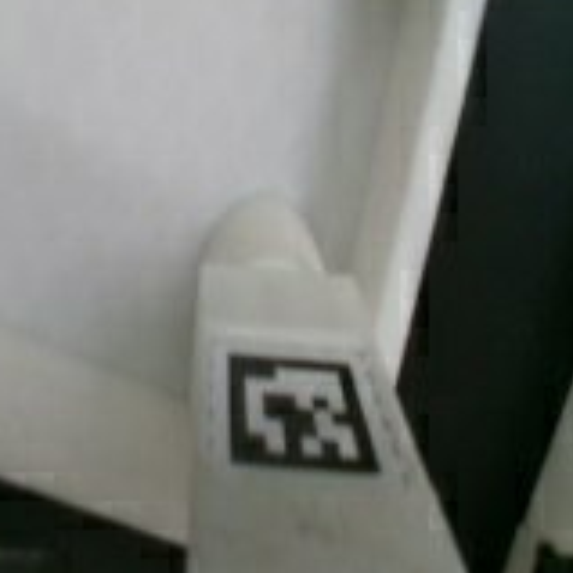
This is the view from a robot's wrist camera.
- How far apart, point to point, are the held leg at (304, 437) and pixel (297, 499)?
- The distance is about 9 mm.
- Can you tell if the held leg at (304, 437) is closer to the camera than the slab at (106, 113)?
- yes
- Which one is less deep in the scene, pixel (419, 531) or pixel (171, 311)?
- The closer one is pixel (419, 531).
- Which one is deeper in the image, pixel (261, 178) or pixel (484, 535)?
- Pixel (484, 535) lies farther out.
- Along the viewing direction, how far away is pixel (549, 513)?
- Pixel (549, 513) sits about 164 mm away.
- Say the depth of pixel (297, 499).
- 69 mm, roughly.
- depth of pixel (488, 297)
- Its depth is about 156 mm.
